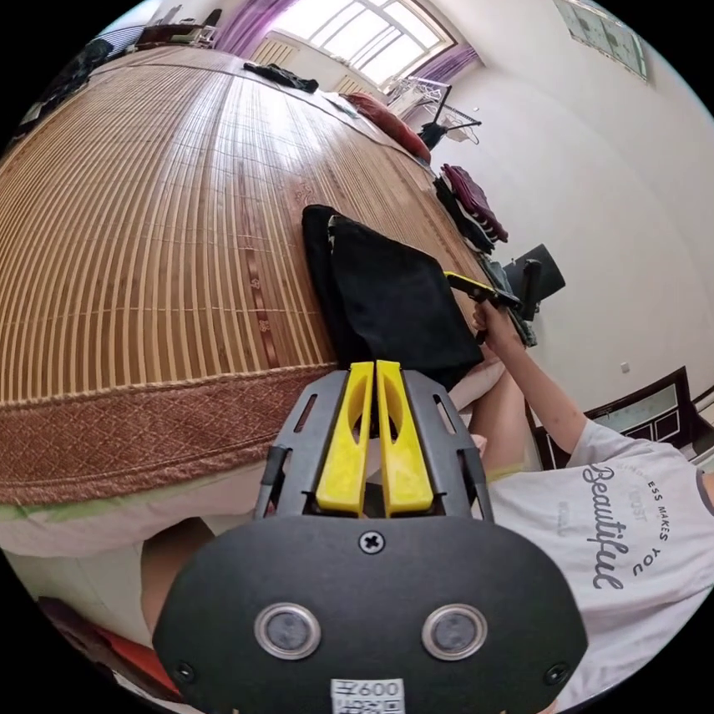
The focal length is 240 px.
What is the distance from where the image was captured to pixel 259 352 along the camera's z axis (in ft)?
0.836

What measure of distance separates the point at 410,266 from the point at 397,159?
1175 millimetres

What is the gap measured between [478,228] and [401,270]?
109.4cm

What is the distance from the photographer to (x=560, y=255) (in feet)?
8.199

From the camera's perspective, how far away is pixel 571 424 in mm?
478

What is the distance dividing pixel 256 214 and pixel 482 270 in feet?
3.840

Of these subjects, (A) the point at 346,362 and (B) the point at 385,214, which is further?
(B) the point at 385,214

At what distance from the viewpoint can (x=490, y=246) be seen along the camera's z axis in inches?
51.93

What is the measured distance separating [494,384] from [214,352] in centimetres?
95.1

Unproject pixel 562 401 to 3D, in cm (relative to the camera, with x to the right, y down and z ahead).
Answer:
(58.7, 12.3, 50.8)

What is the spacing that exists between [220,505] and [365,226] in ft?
1.543

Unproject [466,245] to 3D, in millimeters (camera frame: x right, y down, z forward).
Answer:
(576, -600, 1100)

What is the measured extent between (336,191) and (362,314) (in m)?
0.407

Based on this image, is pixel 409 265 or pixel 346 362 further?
pixel 409 265

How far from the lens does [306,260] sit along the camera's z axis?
362mm

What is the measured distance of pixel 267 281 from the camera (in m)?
0.298

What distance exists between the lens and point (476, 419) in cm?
83.0

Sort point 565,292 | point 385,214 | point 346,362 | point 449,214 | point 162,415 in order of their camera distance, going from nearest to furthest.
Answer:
point 162,415 < point 346,362 < point 385,214 < point 449,214 < point 565,292

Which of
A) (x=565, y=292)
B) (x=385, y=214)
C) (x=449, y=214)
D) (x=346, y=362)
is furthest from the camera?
(x=565, y=292)

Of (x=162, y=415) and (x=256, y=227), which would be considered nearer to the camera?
(x=162, y=415)

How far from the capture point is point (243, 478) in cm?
19.7

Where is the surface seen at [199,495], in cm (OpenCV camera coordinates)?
(-14.7, 12.4, 16.5)

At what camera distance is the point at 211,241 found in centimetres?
25.9
